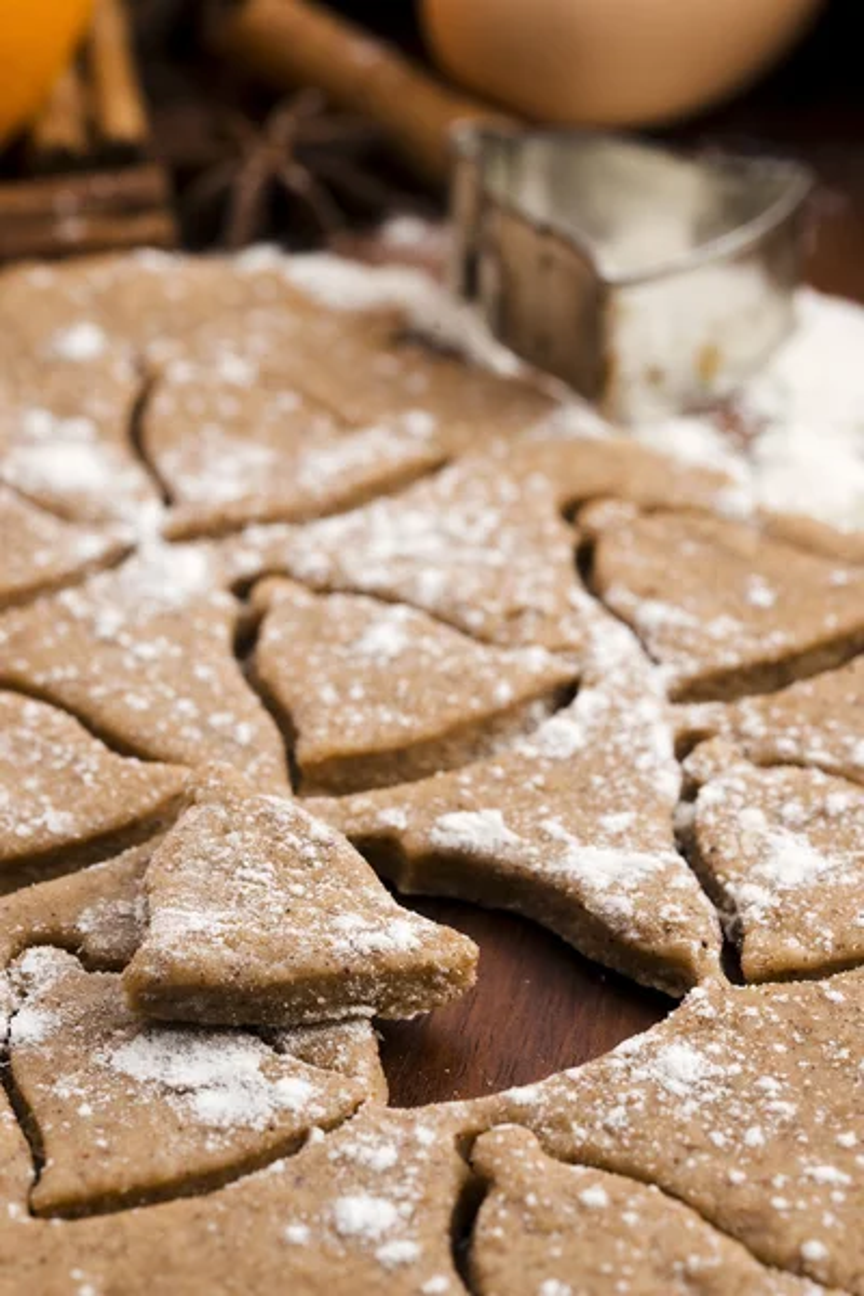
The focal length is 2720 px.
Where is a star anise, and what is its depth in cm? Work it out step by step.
Position in the image: (288, 171)
Edge pixels: (184, 199), (376, 141)
Size in the image = √((376 − 184)² + (199 − 141)²) = 201 px
Physical size ≈ 3.4 cm
Depth = focal length × physical size / size in the image = 2720 × 3.4 / 201 = 46.0 cm
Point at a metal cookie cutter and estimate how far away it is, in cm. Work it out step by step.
Position in the image: (629, 260)
Edge pixels: (452, 204), (793, 307)
Size in the image = √((793 − 452)² + (307 − 204)²) = 356 px
Physical size ≈ 5.2 cm
Depth = focal length × physical size / size in the image = 2720 × 5.2 / 356 = 39.7 cm
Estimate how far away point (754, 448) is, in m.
0.389
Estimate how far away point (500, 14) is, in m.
0.459
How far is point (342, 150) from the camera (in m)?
0.464
